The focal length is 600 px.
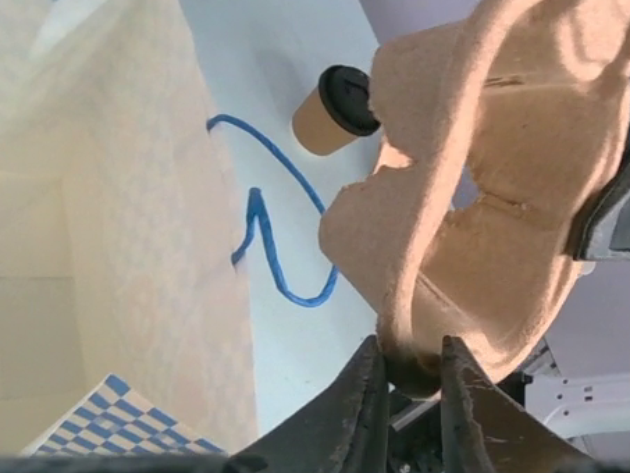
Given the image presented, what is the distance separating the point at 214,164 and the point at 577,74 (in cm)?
23.7

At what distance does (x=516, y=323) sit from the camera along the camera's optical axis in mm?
180

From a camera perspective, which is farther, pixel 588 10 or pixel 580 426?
pixel 580 426

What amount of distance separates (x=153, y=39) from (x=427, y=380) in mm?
278

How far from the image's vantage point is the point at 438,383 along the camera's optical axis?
14.1 cm

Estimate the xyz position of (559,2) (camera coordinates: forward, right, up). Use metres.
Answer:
(0.134, 0.057, 0.054)

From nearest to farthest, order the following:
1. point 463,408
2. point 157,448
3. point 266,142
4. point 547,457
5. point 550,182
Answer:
point 547,457 < point 463,408 < point 550,182 < point 157,448 < point 266,142

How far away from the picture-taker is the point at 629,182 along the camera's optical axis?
0.589 feet

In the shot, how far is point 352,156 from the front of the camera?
0.81 metres

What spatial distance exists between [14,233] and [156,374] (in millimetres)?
218

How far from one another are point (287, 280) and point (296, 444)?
1.929ft

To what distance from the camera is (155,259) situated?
15.90 inches

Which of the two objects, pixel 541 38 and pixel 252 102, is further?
pixel 252 102

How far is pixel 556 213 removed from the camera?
179 mm

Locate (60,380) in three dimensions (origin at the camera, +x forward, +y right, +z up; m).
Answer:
(0.500, -0.195, -0.114)

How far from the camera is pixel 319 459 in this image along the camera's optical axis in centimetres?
7.4

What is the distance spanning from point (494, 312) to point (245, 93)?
60.0 centimetres

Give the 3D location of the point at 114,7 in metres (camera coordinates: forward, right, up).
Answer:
(0.331, -0.098, 0.115)

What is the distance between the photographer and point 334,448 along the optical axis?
0.08m

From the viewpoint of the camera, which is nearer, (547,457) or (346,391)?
(547,457)

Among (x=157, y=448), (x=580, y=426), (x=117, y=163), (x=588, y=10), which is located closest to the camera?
(x=588, y=10)

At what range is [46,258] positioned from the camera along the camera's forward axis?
533mm

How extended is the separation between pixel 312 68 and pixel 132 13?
50.7 cm
